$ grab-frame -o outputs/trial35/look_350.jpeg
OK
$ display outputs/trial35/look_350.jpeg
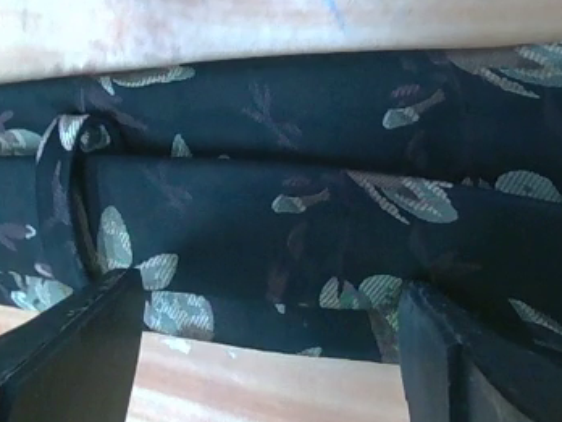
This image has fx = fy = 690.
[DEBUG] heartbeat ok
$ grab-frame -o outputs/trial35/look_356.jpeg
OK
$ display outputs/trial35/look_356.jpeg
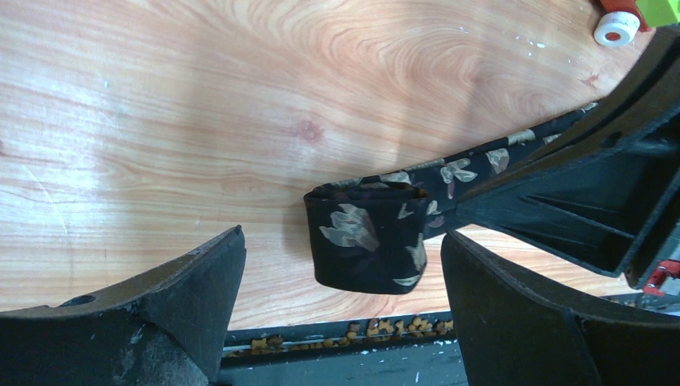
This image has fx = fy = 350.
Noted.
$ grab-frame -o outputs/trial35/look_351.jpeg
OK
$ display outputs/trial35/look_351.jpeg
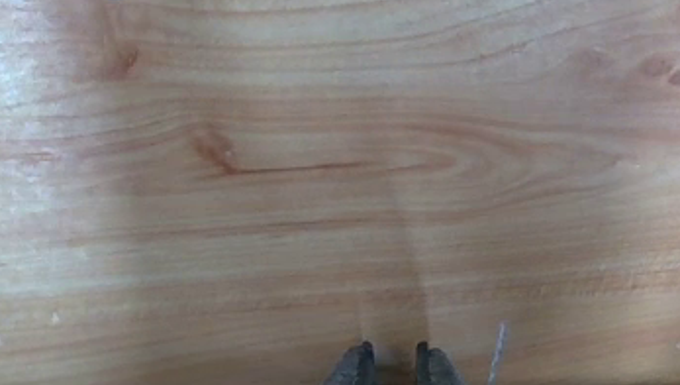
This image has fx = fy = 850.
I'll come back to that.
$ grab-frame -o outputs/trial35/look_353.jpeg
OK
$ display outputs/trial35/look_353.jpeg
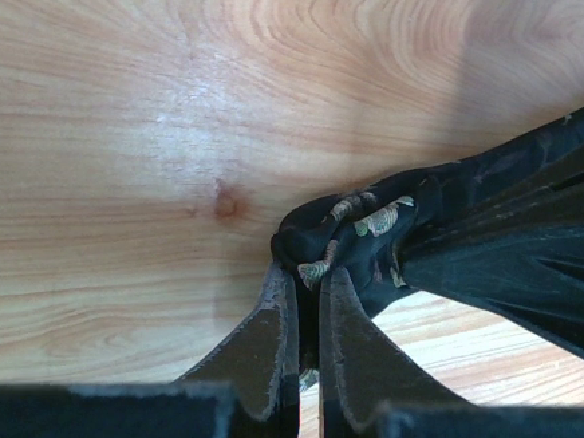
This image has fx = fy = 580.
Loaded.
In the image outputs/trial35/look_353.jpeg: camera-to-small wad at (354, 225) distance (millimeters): 148
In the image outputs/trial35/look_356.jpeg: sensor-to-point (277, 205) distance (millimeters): 192
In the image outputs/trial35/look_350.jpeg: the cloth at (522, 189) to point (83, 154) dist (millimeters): 102
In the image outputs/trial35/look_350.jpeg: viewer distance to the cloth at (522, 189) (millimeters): 135
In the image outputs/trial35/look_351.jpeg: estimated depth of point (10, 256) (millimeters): 133
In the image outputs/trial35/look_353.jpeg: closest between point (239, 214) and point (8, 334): point (8, 334)
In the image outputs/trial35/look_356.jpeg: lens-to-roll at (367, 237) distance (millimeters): 174
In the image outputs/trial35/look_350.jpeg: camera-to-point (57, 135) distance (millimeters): 170
